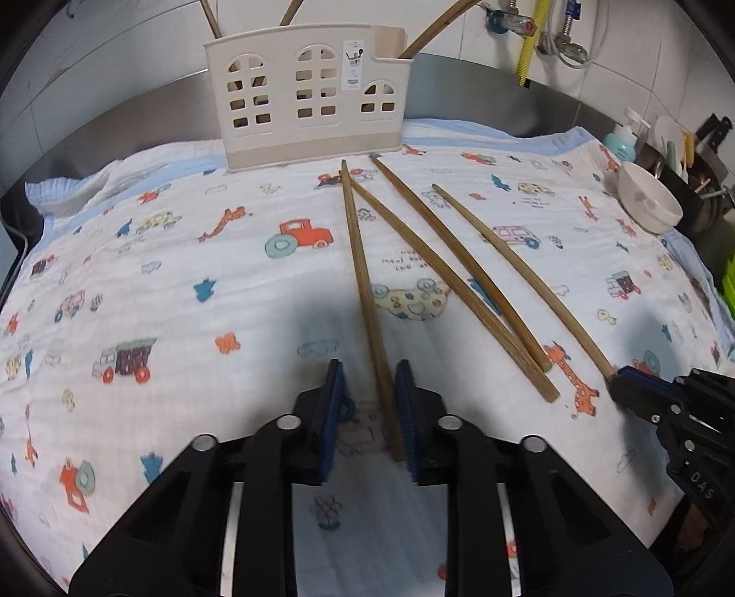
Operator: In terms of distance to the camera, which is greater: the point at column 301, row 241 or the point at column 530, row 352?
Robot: the point at column 301, row 241
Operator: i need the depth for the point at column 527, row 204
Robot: ~23.5 centimetres
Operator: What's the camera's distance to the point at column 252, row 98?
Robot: ~19.2 centimetres
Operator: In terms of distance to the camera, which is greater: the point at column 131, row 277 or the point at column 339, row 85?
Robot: the point at column 339, row 85
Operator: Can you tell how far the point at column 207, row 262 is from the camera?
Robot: ~16.6 centimetres
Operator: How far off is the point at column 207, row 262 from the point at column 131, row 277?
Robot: ~7.0 centimetres
